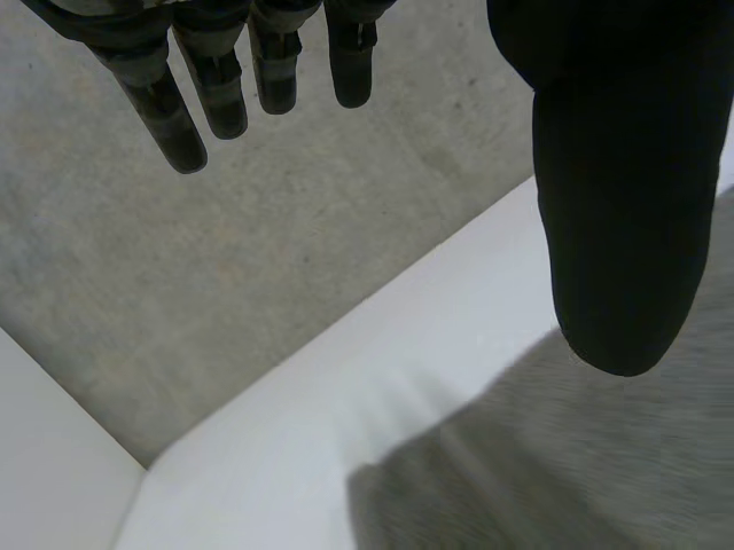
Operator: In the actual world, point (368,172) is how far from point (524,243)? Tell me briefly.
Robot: Point (368,172) and point (524,243) are 10.0 inches apart.
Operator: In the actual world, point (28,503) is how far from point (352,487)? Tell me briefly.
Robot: Point (28,503) and point (352,487) are 13.7 inches apart.
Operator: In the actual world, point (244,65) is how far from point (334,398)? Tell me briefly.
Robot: Point (244,65) and point (334,398) are 17.2 inches apart.
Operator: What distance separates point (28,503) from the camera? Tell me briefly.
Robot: The depth of point (28,503) is 17.0 inches.
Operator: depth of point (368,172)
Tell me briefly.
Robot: Point (368,172) appears at a camera distance of 25.2 inches.
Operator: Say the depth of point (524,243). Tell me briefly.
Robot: Measured from the camera, point (524,243) is 19.3 inches away.
